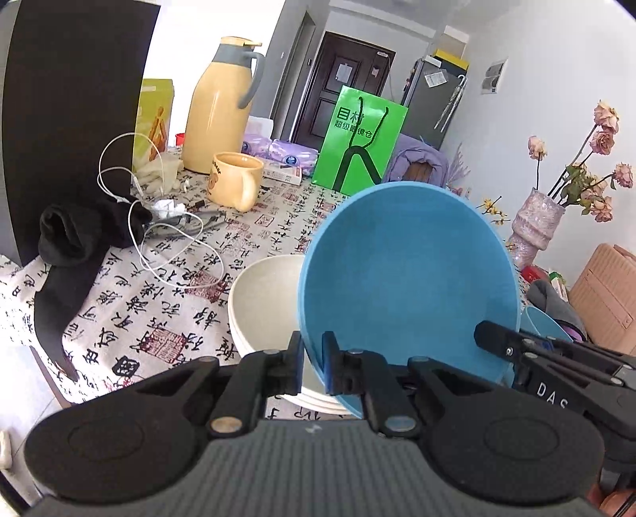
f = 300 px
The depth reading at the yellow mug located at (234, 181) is 47 cm.
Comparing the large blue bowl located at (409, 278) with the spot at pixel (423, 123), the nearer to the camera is the large blue bowl located at (409, 278).
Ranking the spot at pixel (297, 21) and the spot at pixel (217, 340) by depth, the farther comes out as the spot at pixel (297, 21).
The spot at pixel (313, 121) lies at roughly 463 cm from the camera.
